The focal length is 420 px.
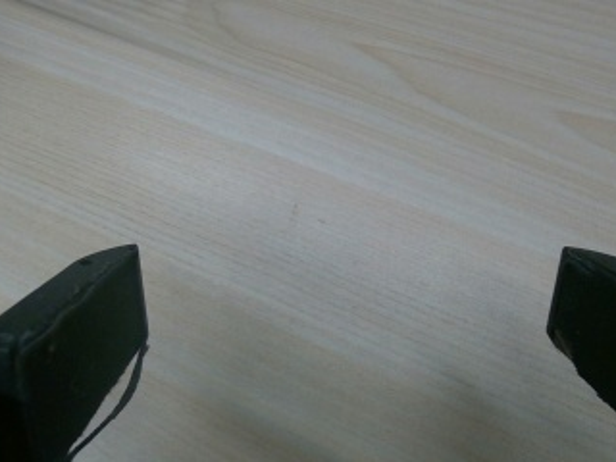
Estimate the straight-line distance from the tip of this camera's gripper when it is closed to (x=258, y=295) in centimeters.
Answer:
3.0

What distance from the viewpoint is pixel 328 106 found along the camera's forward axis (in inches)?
6.43

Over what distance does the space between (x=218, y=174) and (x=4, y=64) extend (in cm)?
11.0

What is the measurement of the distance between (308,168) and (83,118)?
0.09 meters

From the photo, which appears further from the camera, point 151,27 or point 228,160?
point 151,27

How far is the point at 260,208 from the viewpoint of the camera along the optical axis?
14.1 centimetres

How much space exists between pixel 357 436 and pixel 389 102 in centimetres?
12.0

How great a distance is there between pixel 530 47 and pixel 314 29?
0.10 meters

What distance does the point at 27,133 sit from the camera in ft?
0.51

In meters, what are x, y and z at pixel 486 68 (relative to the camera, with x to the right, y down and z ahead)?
(0.075, -0.069, 0.175)

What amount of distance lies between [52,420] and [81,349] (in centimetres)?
1.1

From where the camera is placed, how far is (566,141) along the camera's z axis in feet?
0.51

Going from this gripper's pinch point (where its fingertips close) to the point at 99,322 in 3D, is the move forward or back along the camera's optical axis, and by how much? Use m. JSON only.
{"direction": "back", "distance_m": 0.042}

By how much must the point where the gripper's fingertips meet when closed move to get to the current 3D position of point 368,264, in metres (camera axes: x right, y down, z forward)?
(0.010, 0.004, 0.019)

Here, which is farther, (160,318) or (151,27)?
(151,27)

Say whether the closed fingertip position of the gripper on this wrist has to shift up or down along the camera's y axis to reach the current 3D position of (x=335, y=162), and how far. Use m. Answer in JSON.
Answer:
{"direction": "up", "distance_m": 0.031}

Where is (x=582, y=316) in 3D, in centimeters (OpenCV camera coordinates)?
(5.1, 1.6, 7.7)

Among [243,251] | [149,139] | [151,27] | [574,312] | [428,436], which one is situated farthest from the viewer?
[151,27]

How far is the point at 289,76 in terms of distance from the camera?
6.74 inches

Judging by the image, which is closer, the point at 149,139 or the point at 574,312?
the point at 574,312

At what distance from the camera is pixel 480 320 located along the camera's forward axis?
123 mm

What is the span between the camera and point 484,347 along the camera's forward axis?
0.12 m

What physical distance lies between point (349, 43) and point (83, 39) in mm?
116

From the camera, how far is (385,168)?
149 millimetres

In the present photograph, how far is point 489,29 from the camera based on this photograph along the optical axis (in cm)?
18.8

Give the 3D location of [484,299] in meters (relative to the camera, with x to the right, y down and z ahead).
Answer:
(0.053, 0.021, 0.126)

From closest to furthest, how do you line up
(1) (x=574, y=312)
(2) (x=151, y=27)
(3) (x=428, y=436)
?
(1) (x=574, y=312) < (3) (x=428, y=436) < (2) (x=151, y=27)
